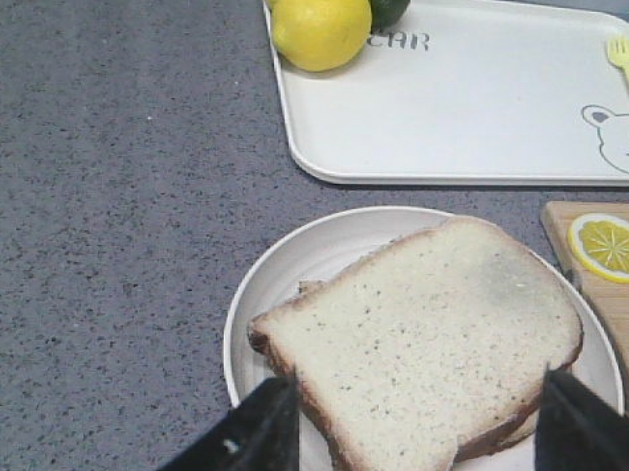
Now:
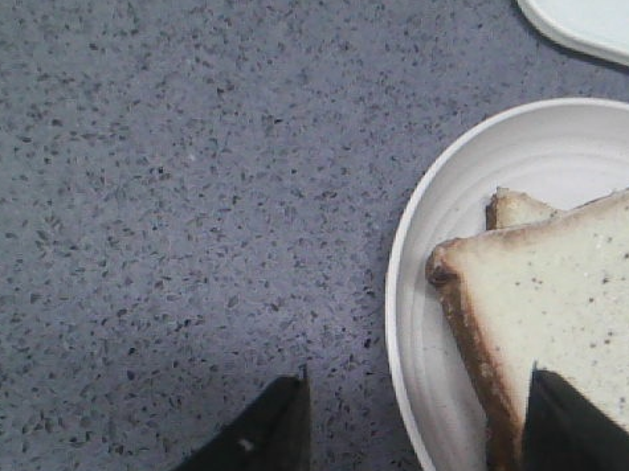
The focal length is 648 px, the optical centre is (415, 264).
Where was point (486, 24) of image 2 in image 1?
[280, 184]
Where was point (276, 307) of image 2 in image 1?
[155, 406]
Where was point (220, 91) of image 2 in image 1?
[89, 278]
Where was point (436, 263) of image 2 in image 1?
[249, 332]
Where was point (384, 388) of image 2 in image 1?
hidden
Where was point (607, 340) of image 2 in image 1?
[375, 347]
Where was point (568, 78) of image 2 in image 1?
[349, 203]
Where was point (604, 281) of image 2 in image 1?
[366, 311]
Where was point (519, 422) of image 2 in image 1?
[327, 414]
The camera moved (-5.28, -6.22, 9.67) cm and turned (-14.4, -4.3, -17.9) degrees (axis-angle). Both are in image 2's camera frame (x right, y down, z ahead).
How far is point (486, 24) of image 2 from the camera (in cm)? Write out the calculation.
Same point in image 1: (280, 184)
Lens distortion: small
Without the rotation = (280, 184) rotated by (14.4, 4.3, 17.9) degrees = (381, -19)
Parallax in x = 381 - 486 = -105 px
Pixels from centre = 381 - 415 = -34 px
Depth = (focal length × move right - pixels from centre × move ahead) / parallax = (648 × (-5.28) - (-34) × 9.67) / (-105) = (-3421.44 - (-328.78)) / (-105) = -3092.66 / (-105) = 29.5 cm
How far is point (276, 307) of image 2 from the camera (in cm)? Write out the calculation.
Same point in image 1: (155, 406)
Lens distortion: small
Without the rotation = (155, 406) rotated by (14.4, 4.3, 17.9) degrees = (206, 166)
Parallax in y = 166 - 307 = -141 px
Pixels from centre = 166 - 264 = -98 px
Depth = (focal length × move down - pixels from centre × move ahead) / parallax = (648 × (-6.22) - (-98) × 9.67) / (-141) = (-4030.56 - (-947.66)) / (-141) = -3082.9 / (-141) = 21.9 cm
